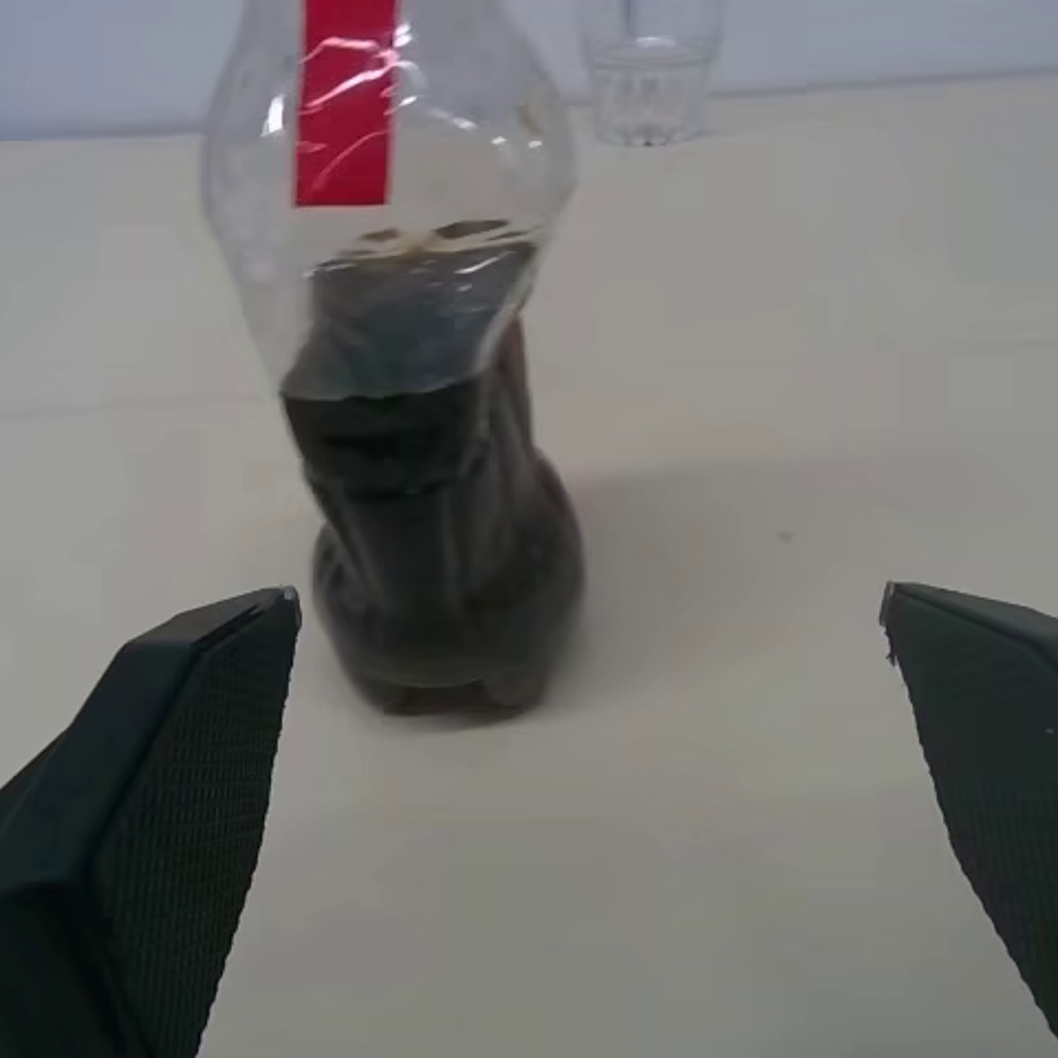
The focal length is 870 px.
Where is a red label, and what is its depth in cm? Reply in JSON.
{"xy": [351, 60], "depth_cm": 12.2}
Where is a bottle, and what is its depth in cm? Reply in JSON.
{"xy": [389, 175], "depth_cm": 12.6}
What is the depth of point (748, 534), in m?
0.219
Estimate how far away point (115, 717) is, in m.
0.068
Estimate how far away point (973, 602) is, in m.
0.090
